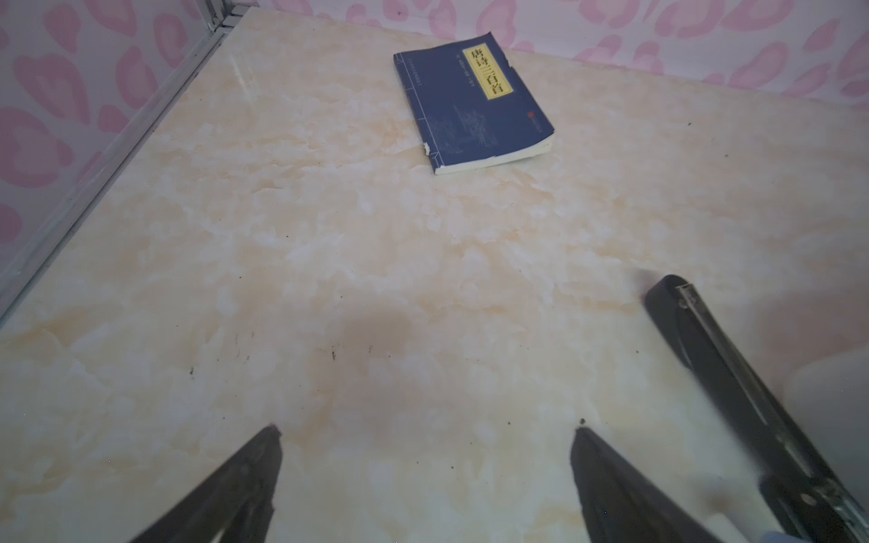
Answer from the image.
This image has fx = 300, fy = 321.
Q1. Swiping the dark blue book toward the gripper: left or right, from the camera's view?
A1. Left.

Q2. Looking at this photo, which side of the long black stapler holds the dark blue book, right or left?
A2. Left.

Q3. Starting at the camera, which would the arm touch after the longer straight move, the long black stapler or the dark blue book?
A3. The dark blue book.

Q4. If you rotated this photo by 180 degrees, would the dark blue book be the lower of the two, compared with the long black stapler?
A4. Yes.

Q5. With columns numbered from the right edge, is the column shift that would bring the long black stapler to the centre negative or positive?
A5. Positive.

